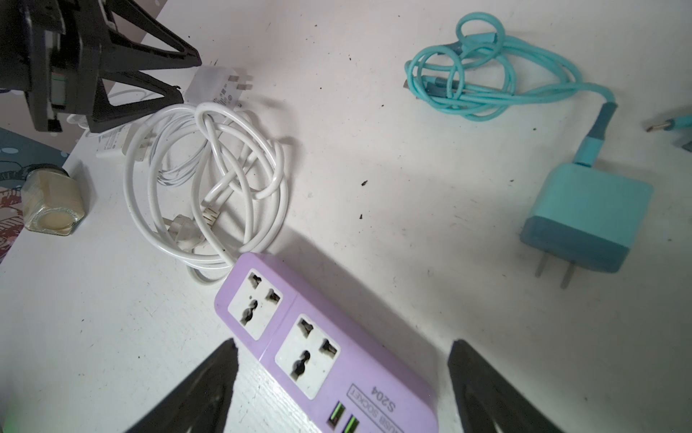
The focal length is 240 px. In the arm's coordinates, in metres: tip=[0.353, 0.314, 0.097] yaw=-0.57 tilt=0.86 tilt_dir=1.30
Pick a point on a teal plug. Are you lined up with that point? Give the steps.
Teal plug: pixel (584, 217)
Going straight down, the gripper lands at: (384, 333)
Error right in the picture: about 0.114 m
Error up in the picture: about 0.058 m
Picture right, in the arm's axes = (cos(yaw), sin(yaw)) = (cos(-0.57), sin(-0.57)) = (0.842, -0.540)
Picture up, in the arm's axes = (-sin(yaw), cos(yaw)) = (0.540, 0.842)
Move = error right * picture right + error up * picture up = 0.114 * (0.842, -0.540) + 0.058 * (0.540, 0.842) = (0.127, -0.013) m
New position = tip + move = (0.353, 0.314) + (0.127, -0.013) = (0.480, 0.301) m
Distance to move = sqrt(0.127^2 + (-0.013)^2) = 0.128 m
Lined up (within 0.02 m)? 0.128 >= 0.02, so no
